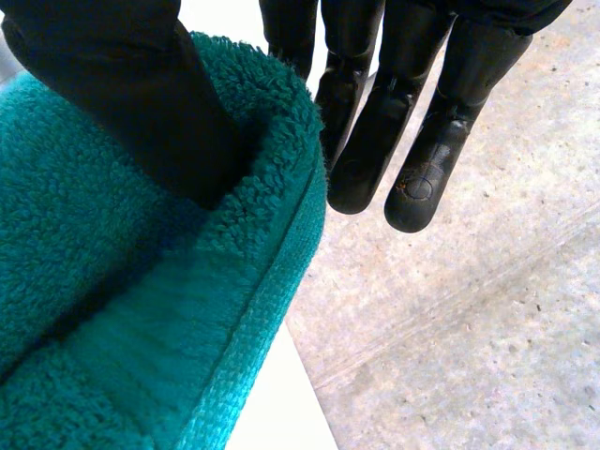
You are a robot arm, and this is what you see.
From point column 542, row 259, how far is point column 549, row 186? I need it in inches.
Around 5.3 in
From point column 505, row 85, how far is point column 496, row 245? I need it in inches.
Around 13.5 in
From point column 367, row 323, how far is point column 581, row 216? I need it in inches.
Around 16.3 in
